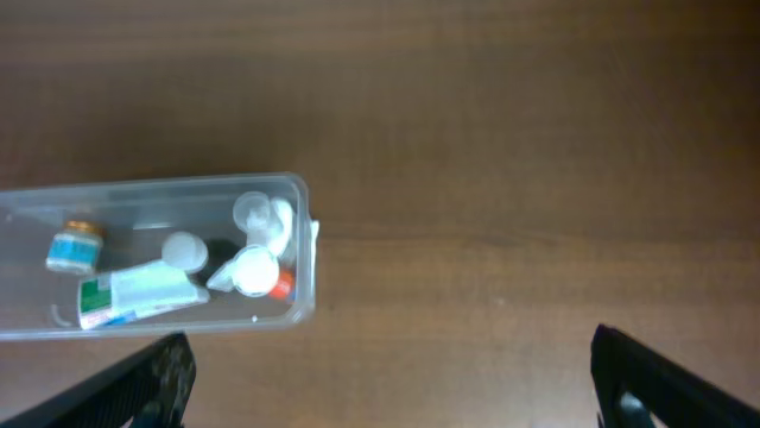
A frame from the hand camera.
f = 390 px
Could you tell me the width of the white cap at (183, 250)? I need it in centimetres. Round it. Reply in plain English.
From the image, the width of the white cap at (183, 250) is estimated at 3 centimetres.
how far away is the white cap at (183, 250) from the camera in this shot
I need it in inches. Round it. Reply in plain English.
The depth of the white cap at (183, 250) is 12 inches.
